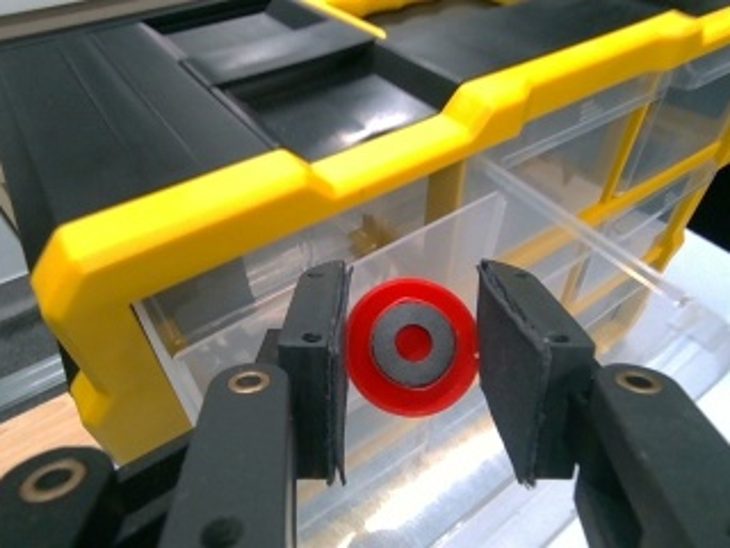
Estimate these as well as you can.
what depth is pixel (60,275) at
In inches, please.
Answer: 4.3 in
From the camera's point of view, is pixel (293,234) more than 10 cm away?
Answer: yes
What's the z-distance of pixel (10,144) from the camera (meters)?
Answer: 0.153 m
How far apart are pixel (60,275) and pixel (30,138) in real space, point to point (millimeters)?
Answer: 63 mm
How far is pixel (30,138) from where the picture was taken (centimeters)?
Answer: 14.6 cm
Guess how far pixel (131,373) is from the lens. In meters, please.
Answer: 0.132 m
